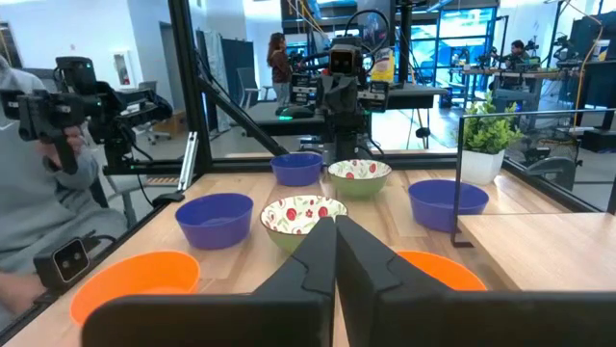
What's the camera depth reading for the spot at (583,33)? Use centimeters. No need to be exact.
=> 319
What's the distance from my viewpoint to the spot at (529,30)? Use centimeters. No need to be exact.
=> 368
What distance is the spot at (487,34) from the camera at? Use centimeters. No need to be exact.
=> 392
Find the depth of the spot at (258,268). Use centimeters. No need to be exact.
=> 41
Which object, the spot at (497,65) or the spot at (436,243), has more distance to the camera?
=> spot at (497,65)
